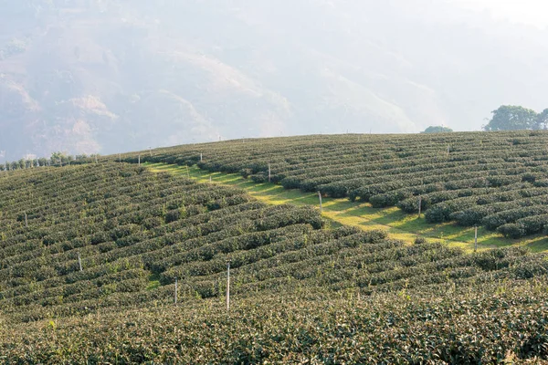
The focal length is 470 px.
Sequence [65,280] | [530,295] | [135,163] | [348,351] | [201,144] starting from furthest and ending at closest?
[201,144] → [135,163] → [65,280] → [530,295] → [348,351]

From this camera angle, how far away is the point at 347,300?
50.5 ft

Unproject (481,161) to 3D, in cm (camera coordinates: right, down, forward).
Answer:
(1601, -158, 3659)

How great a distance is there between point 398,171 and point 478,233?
37.5 feet

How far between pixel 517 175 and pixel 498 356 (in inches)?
969

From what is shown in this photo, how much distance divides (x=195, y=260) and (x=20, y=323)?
829 centimetres

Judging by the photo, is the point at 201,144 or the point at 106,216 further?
the point at 201,144

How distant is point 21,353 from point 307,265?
480 inches

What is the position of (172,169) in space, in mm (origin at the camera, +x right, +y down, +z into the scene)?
(-10187, -1325, 47500)

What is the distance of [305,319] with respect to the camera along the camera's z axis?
13000mm

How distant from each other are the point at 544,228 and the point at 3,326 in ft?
81.1

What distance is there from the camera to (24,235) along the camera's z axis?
3125 centimetres

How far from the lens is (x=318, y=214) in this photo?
28047 millimetres

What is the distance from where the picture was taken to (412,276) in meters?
19.0

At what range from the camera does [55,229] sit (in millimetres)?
31641

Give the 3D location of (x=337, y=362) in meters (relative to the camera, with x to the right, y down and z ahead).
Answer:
(1.39, 3.95, 10.39)

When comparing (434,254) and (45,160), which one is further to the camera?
(45,160)

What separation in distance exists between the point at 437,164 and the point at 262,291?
22.1 meters

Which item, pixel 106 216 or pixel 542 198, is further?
pixel 106 216

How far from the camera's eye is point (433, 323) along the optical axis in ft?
38.1

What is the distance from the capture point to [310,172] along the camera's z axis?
37.8 m

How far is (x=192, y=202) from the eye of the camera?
32.9 metres

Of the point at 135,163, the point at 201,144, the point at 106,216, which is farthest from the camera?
the point at 201,144
